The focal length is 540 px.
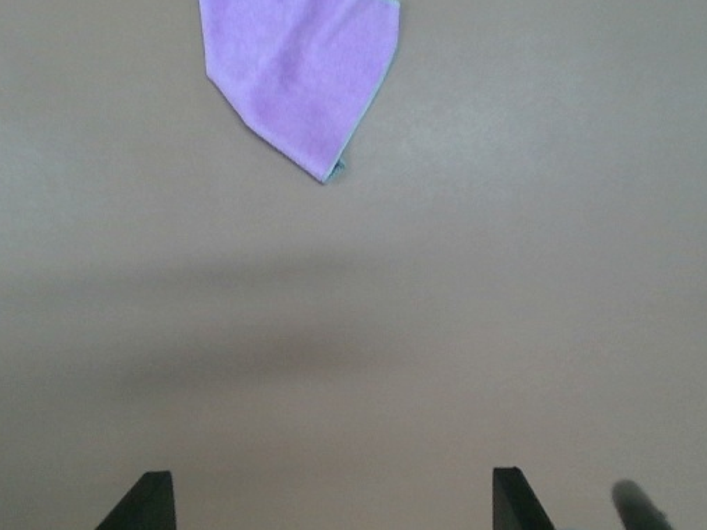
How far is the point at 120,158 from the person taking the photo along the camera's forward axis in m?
0.569

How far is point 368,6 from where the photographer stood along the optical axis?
54.6cm

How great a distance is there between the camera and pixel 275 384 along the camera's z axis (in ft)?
1.945

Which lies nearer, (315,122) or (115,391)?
(315,122)

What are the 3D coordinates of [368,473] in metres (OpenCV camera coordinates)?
(0.017, 0.236, 0.603)

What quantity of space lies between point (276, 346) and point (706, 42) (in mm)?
551

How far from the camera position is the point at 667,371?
588 mm

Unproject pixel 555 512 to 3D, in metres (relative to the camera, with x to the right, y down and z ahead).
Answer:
(0.234, 0.287, 0.608)

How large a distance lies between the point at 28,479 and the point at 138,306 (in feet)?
0.786

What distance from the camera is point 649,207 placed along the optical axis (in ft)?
1.861

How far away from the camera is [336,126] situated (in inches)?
22.09

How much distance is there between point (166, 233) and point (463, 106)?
0.338m

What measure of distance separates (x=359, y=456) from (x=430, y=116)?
1.244 ft

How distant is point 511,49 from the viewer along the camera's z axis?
55.1 centimetres

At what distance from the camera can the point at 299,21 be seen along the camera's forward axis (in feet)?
1.783

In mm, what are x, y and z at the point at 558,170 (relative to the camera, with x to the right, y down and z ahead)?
(217, -99, 565)

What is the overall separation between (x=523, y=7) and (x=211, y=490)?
61.8cm

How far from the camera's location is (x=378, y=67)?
555mm

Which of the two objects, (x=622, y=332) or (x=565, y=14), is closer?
(x=565, y=14)

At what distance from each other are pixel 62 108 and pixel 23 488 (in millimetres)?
423
